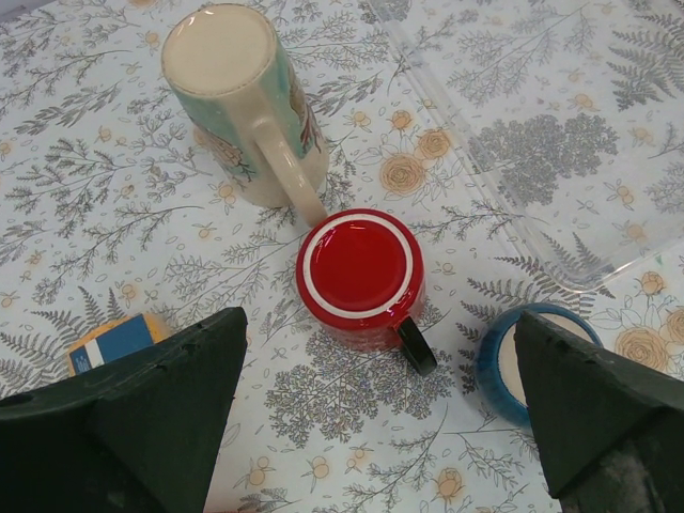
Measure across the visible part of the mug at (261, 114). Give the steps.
True size ≈ 7.7 cm
Endpoints: (205, 143), (303, 94)
Size in the image = √((303 - 205)² + (143 - 94)²) = 110 px
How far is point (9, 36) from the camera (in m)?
0.481
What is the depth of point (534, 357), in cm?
12.8
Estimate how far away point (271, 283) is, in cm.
37.9
